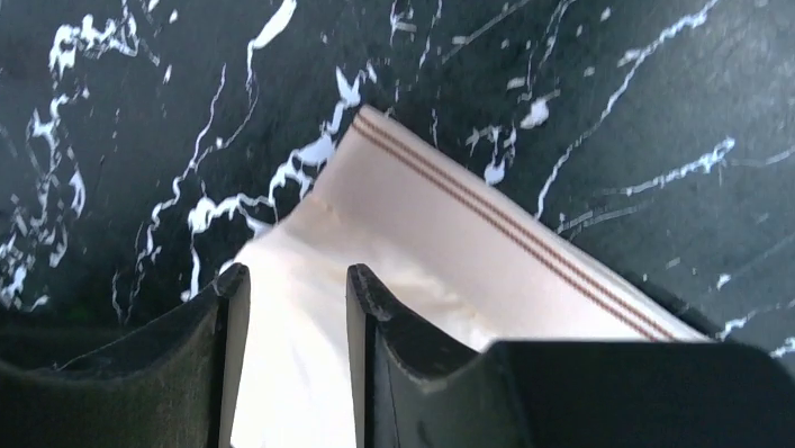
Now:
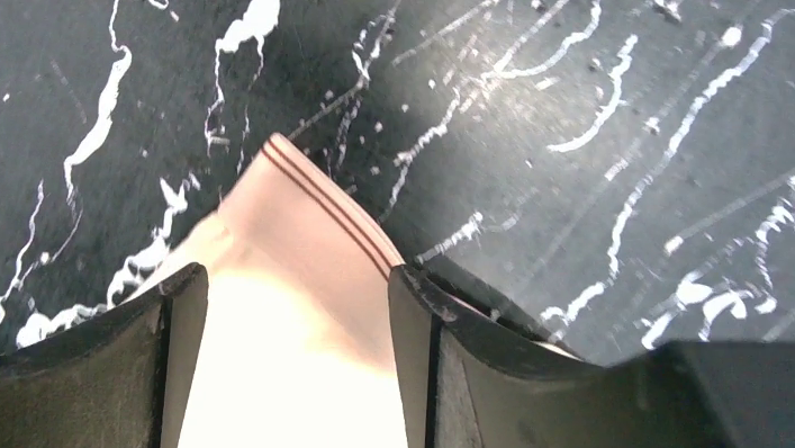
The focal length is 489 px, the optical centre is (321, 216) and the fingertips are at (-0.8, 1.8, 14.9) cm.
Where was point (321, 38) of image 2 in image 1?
out of view
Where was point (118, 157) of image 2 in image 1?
[298, 42]
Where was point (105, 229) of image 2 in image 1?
[276, 118]
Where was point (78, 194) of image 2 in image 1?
[255, 79]
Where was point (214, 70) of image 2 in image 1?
out of view
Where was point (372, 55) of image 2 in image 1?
out of view
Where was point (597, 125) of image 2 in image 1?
out of view
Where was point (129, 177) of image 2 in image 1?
[306, 65]
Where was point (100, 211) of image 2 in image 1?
[274, 99]
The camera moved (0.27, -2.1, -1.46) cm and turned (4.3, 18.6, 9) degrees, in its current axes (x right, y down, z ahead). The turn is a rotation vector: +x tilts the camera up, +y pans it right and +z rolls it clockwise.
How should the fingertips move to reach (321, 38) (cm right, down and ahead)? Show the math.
Same point in image 1: out of view, so can't triangulate
Estimated depth ~ 15.7 cm
Right of the camera = (x - centre x) * depth / focal length = (321 - 321) * 15.7 / 489 = 0.0 cm
Down from the camera = (y - centre y) * depth / focal length = (38 - 216) * 15.7 / 489 = -5.7 cm
From the fingertips = (right, down, depth) - fingertips = (0.0, -5.7, 15.7) - (-0.8, 1.8, 14.9) = (0.8, -7.5, 0.8) cm
Would closing now pinch that exact spot? no
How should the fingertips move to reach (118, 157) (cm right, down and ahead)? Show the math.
Same point in image 1: (298, 42)
Lens distortion: small
Corrected for the turn = (298, 42) rotated by (-4.3, -18.6, -9) degrees = (107, 89)
Parallax in y = 89 - 157 = -68 px
Pixels from centre = 89 - 216 = -127 px
Depth = (focal length * move down - pixels from centre * move ahead) / parallax = (489 * (-2.1) - (-127) * (-1.46)) / (-68) = (-1026.9 - 185.42) / (-68) = -1212.32 / (-68) = 17.8 cm
Right of the camera = (x - centre x) * depth / focal length = (118 - 321) * 17.8 / 489 = -7.4 cm
Down from the camera = (y - centre y) * depth / focal length = (157 - 216) * 17.8 / 489 = -2.1 cm
From the fingertips = (right, down, depth) - fingertips = (-7.4, -2.1, 17.8) - (-0.8, 1.8, 14.9) = (-6.6, -3.9, 2.9) cm
Would closing now pinch that exact spot? no
